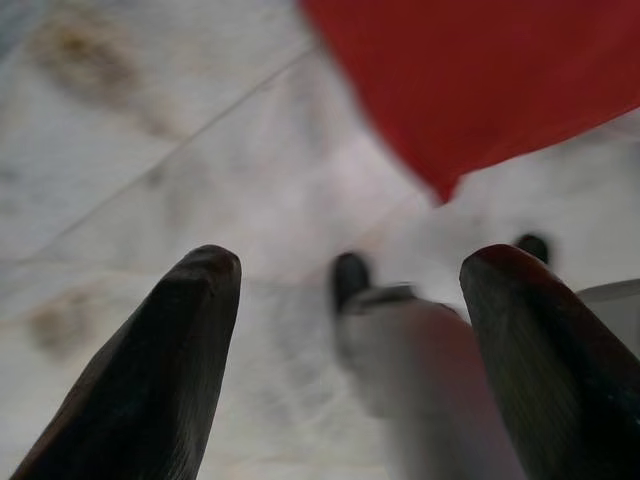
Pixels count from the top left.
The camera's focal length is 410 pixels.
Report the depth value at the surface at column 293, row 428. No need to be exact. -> 26in
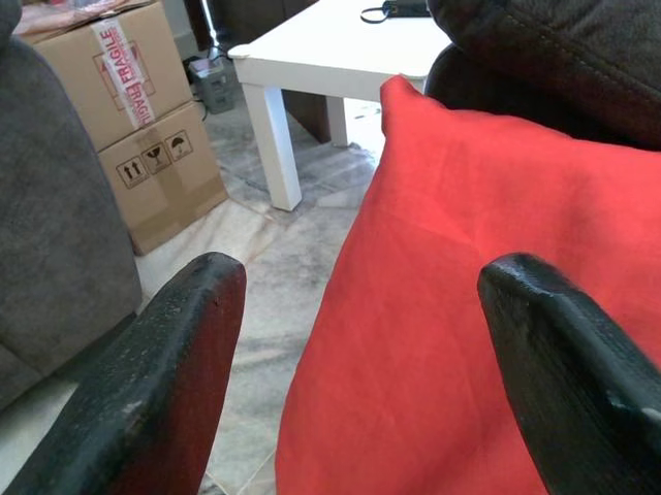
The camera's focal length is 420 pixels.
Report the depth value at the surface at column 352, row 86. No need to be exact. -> 25in
